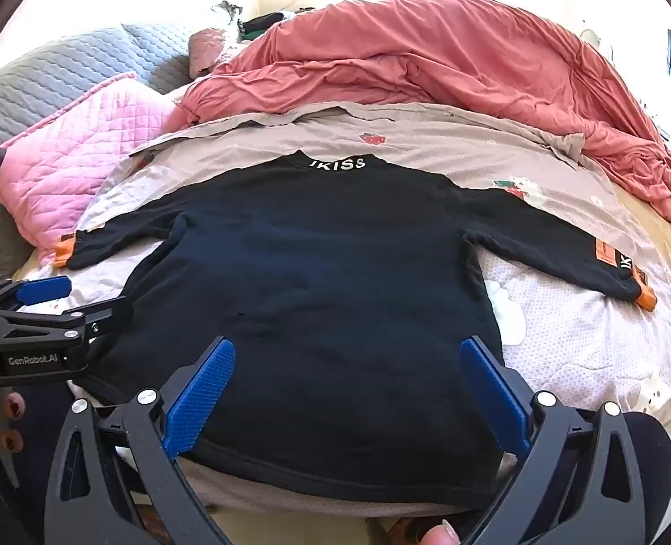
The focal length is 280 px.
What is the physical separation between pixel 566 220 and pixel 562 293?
15.5 centimetres

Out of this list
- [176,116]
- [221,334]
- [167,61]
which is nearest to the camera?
[221,334]

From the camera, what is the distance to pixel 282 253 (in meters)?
0.307

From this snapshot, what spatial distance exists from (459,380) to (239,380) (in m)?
0.181

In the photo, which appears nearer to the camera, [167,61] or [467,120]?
[467,120]

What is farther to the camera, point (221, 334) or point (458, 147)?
point (458, 147)

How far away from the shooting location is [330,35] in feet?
1.764

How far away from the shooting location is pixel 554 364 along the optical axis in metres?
0.182

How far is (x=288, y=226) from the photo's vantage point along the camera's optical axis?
1.123 feet

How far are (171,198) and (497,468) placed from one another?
0.580 meters

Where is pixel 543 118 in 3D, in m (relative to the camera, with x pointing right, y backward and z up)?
(0.525, -0.468, 0.388)

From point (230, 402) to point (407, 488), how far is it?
154 mm

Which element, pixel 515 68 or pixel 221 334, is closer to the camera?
pixel 221 334

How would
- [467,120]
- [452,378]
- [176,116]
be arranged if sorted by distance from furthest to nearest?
1. [176,116]
2. [467,120]
3. [452,378]

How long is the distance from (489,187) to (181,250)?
468 millimetres

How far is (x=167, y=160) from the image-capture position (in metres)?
0.537

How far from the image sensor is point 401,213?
1.127ft

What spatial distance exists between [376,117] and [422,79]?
18.5cm

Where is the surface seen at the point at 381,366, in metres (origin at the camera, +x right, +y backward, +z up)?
(0.037, -0.212, -0.076)

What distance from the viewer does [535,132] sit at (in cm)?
48.7

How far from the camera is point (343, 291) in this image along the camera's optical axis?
0.873 ft

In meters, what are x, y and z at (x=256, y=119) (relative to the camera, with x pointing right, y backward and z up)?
(-0.202, -0.597, 0.380)

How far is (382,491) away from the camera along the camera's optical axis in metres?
0.154
